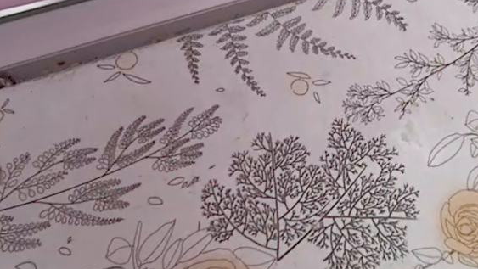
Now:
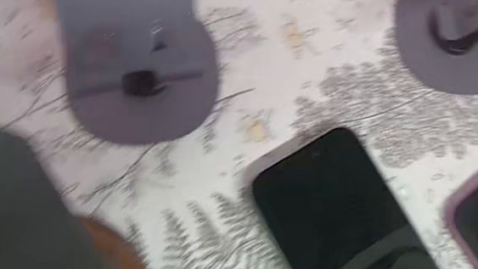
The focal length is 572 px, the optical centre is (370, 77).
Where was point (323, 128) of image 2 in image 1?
out of view
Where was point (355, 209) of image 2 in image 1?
out of view
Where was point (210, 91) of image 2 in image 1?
out of view
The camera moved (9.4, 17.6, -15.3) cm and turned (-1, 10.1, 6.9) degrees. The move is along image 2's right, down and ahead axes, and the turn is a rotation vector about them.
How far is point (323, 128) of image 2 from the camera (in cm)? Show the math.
Match in image 1: out of view, so can't triangulate
Depth ≈ 33.9 cm
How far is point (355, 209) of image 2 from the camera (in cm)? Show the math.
Match in image 1: out of view, so can't triangulate
Depth ≈ 31.4 cm
